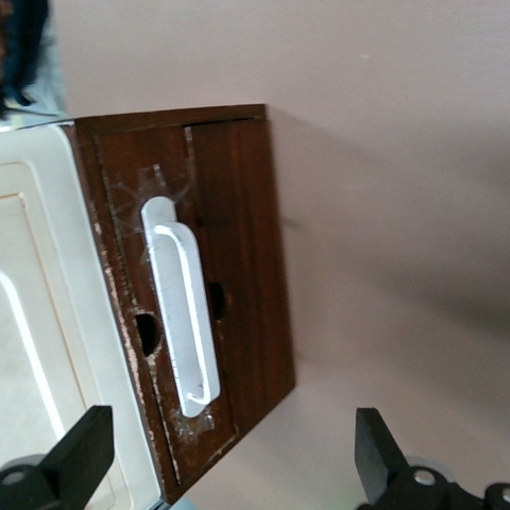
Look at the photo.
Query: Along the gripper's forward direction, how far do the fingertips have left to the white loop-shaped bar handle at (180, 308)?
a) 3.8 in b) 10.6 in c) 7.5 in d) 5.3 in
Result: c) 7.5 in
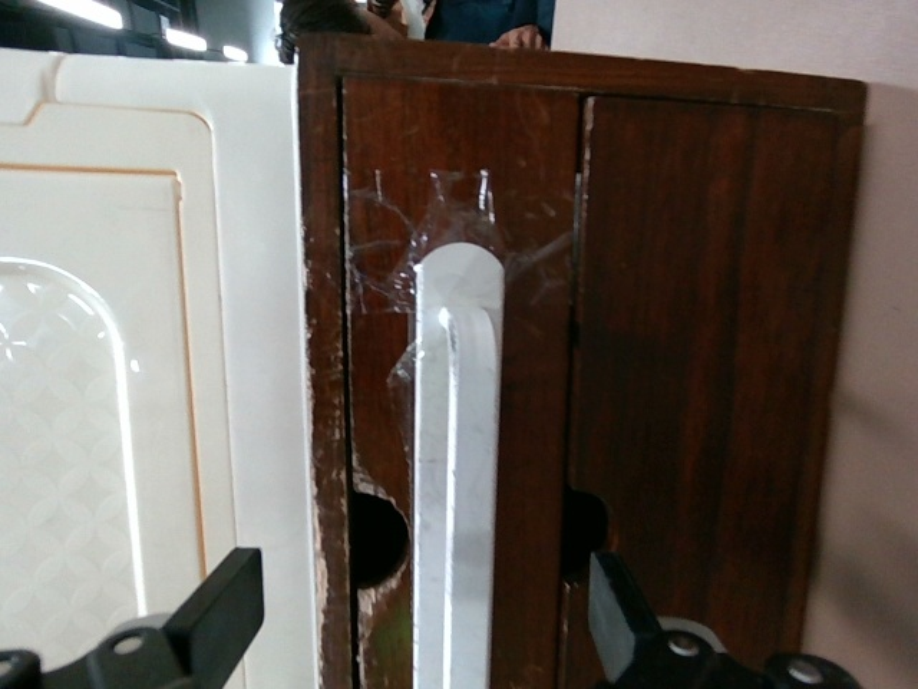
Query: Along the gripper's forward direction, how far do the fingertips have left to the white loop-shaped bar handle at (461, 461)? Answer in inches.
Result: 0.4 in
